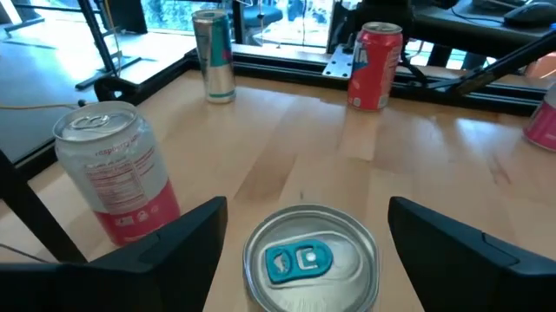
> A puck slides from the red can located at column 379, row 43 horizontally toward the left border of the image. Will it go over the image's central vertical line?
yes
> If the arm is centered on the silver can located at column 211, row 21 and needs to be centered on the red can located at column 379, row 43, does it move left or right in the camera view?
right
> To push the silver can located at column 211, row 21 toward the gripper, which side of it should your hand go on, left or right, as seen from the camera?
left
